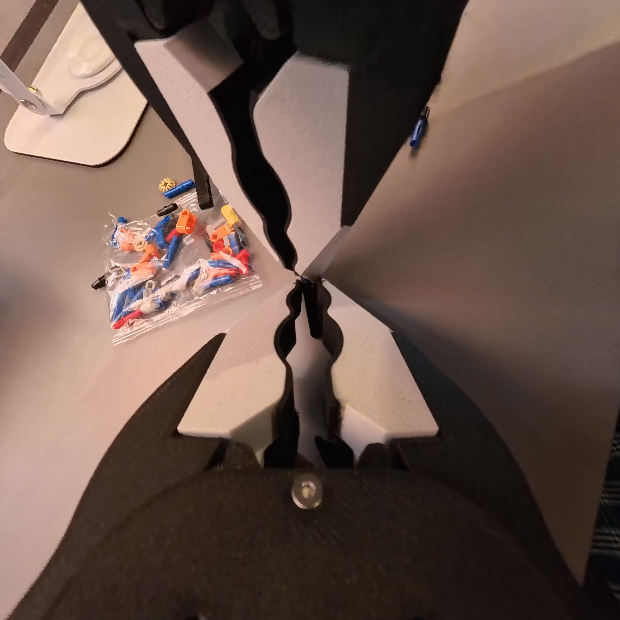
### distance from camera to the point at 14,114? Give it in metres.
0.275m

### please estimate depth for the point at 147,431
Give it in metres.
0.063m

### Compare the point at 555,155 with the point at 251,399: which one is closer to the camera?
the point at 251,399

### Work out how far the point at 215,107 is from the camera's viewpoint. Give it in metres.
0.070m

